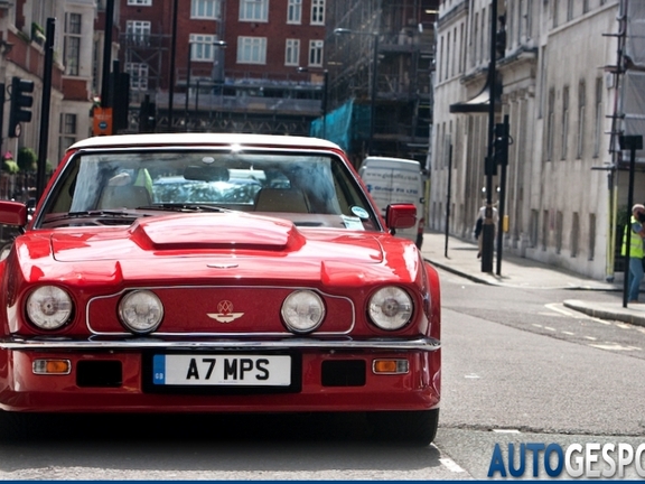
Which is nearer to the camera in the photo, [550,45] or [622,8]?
[622,8]

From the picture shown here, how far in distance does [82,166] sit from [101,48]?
7023 centimetres

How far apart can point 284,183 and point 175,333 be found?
6.66 feet

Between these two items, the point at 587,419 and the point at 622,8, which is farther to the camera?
the point at 622,8

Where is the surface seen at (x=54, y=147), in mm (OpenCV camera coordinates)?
(-9094, -3208, 54869)

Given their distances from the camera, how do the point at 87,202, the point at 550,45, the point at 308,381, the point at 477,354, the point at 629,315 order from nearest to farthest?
the point at 308,381
the point at 87,202
the point at 477,354
the point at 629,315
the point at 550,45

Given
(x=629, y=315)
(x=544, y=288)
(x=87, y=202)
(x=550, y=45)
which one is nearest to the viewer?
(x=87, y=202)

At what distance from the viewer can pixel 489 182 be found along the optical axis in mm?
38298

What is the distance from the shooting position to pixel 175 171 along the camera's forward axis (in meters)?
8.90

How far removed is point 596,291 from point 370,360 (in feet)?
86.4

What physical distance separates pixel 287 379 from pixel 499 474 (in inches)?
39.8

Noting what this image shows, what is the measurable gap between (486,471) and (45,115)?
610 inches

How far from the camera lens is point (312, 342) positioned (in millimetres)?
7141

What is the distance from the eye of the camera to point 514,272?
38.2 metres

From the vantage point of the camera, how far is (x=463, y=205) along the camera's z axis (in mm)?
61179

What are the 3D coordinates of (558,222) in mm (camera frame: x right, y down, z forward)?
(6268, -521, 43089)

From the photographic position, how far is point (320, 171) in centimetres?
905

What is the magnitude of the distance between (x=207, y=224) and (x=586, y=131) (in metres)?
32.9

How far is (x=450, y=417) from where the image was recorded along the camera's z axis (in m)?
9.17

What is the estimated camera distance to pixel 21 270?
7303 millimetres

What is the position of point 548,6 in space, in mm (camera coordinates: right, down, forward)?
(6397, -6682, 45933)

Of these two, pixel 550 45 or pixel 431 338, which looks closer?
pixel 431 338

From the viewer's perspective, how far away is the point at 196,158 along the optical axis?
894 centimetres
